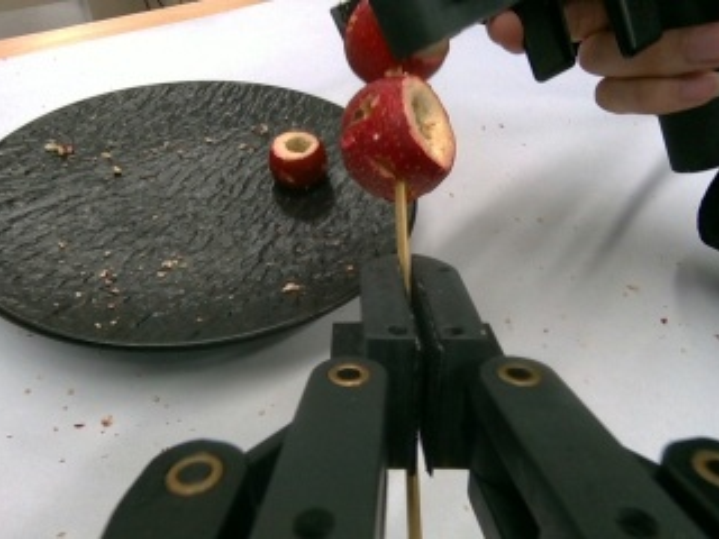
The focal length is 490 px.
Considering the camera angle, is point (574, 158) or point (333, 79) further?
point (333, 79)

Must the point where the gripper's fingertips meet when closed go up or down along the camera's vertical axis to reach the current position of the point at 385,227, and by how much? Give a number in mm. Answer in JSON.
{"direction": "up", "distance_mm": 27}

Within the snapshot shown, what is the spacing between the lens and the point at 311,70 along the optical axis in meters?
0.386

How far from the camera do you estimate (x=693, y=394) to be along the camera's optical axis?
0.198 metres

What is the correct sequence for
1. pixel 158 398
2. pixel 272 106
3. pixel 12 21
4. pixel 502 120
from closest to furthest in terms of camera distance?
pixel 158 398
pixel 272 106
pixel 502 120
pixel 12 21

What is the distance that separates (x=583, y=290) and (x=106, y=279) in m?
0.214

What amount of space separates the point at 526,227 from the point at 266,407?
17.1 centimetres

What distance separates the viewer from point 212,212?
0.774 ft

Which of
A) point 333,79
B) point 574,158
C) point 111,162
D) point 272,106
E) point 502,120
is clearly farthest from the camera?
point 333,79

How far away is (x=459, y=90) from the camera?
1.271 feet

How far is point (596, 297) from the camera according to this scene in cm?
23.3

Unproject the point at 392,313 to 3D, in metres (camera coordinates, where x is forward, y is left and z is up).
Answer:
(0.086, -0.006, -0.008)

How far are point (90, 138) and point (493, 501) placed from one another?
272 millimetres

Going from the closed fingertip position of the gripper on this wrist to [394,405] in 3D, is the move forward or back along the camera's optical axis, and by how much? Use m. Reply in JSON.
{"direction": "back", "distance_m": 0.035}

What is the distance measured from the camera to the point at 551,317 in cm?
22.1

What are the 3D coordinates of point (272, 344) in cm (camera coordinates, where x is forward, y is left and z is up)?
(19.6, 3.5, -3.0)

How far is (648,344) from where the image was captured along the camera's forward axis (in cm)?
21.4

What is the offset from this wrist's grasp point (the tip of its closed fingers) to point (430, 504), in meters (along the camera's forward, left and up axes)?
(0.045, -0.014, -0.069)

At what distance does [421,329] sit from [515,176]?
0.242 m

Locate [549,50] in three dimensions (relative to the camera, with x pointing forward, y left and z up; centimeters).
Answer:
(19.8, -7.7, 8.9)

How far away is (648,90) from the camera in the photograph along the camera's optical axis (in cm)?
20.0

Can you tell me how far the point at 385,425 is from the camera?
0.062 metres

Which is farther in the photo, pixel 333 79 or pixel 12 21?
pixel 12 21

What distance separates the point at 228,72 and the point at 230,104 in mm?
87

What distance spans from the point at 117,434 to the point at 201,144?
6.64 inches

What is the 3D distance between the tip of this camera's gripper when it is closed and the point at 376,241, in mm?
108

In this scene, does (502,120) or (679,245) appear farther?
(502,120)
